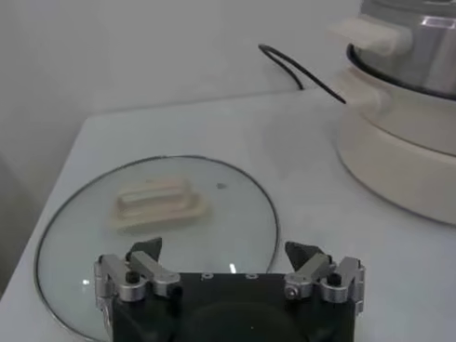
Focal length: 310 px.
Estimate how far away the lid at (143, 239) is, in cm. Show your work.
Real span ≈ 28.0 cm
Endpoints: (36, 286), (262, 189)
Span in pixels = √((262 - 36)² + (286 - 189)²) = 246 px
Distance from the camera = focal length × real span / span in pixels = 310 × 28.0 / 246 = 35.3 cm
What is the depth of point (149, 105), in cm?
62.5
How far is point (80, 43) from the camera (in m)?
0.537
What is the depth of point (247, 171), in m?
0.444
